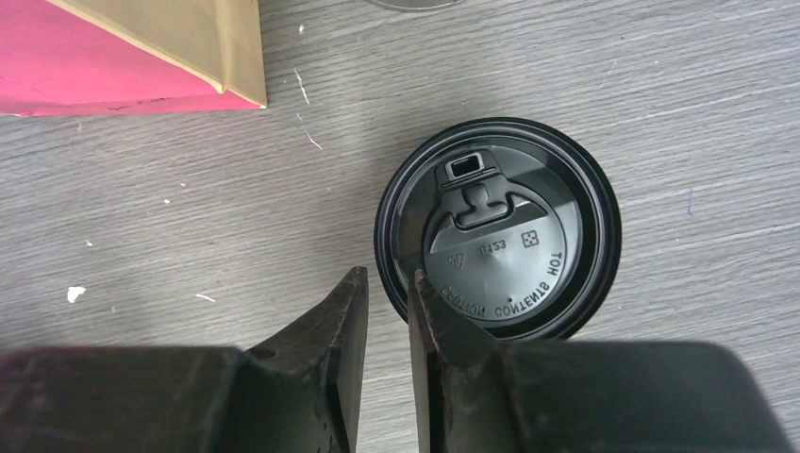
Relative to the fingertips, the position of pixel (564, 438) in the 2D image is lower.
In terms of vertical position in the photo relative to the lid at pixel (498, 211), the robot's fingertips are further down.
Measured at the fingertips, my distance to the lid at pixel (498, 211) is 0.05 m.
